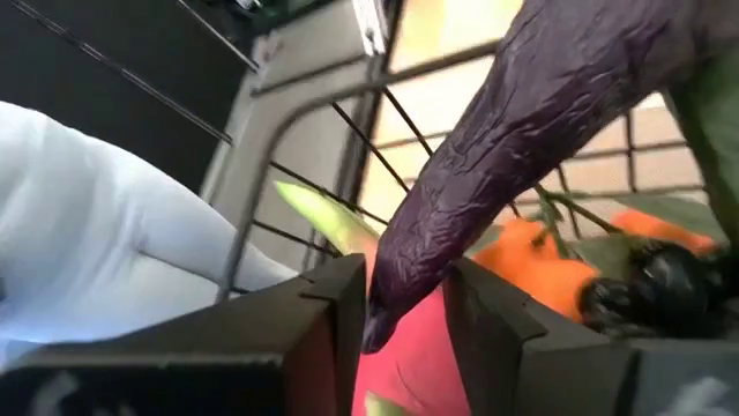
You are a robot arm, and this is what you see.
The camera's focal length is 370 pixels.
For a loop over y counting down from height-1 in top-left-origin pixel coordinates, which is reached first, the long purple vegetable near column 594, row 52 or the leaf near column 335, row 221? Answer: the leaf
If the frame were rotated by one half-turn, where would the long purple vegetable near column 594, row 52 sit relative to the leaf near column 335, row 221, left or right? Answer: left
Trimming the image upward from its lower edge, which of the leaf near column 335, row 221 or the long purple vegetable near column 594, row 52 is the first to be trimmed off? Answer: the leaf
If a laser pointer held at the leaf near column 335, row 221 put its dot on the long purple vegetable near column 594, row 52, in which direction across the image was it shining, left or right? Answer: right
